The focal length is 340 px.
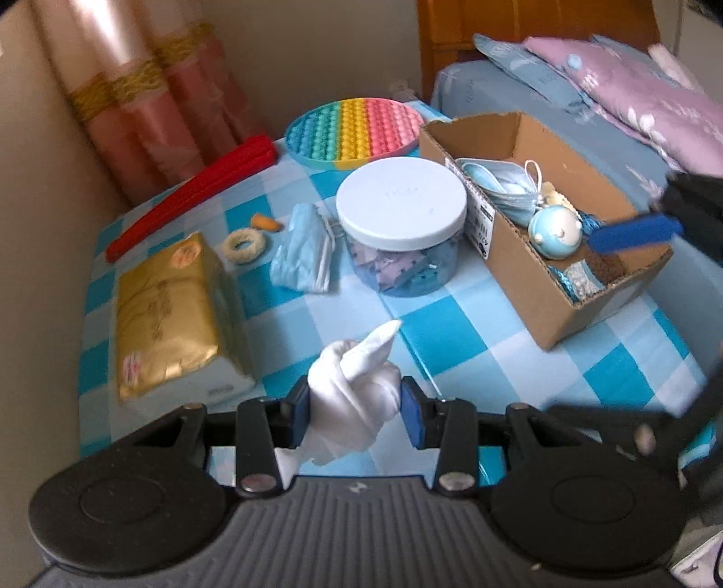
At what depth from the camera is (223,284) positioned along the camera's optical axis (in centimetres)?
27.7

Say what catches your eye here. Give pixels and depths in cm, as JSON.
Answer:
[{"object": "blue checked tablecloth", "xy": [452, 335], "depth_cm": 25.1}, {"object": "white glove", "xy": [350, 398], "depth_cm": 13.3}]

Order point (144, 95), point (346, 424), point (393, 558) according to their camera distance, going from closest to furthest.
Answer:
point (393, 558), point (346, 424), point (144, 95)

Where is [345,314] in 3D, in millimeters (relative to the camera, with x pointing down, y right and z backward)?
(10, -10, -275)

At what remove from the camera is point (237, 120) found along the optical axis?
67.8cm

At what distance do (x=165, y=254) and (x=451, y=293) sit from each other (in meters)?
0.248

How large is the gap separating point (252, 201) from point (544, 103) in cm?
81.6

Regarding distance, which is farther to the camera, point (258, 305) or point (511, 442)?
point (258, 305)

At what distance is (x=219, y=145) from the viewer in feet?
1.914

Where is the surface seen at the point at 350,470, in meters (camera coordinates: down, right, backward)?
(0.112, -0.005, -0.206)

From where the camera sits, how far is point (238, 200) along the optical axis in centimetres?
38.8

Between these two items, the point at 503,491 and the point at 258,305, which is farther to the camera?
the point at 258,305

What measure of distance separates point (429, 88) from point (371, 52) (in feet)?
0.817

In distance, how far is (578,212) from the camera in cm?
27.7

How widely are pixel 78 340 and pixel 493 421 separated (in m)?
0.427

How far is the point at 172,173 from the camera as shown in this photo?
48.4 cm

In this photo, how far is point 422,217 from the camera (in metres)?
0.226

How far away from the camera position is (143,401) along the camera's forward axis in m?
0.198
